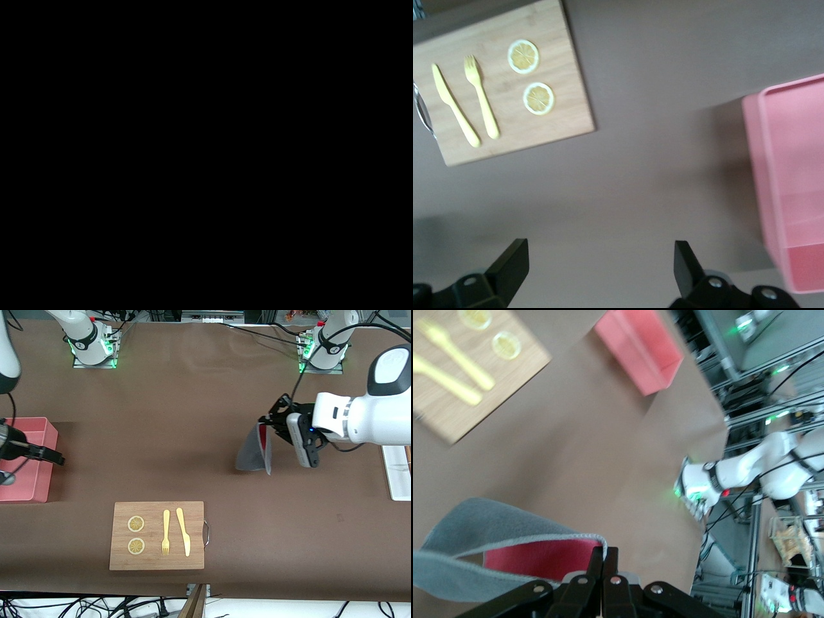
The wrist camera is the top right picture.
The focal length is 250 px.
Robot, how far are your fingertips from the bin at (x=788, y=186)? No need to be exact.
0.42 meters.
